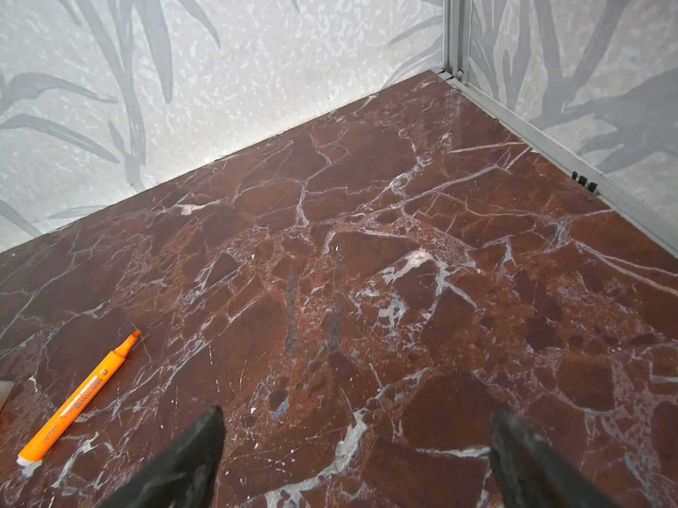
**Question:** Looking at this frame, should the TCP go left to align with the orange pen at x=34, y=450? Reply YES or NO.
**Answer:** YES

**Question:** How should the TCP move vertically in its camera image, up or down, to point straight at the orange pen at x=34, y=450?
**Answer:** Down.

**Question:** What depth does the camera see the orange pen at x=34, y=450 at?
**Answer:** Roughly 247 millimeters from the viewpoint.

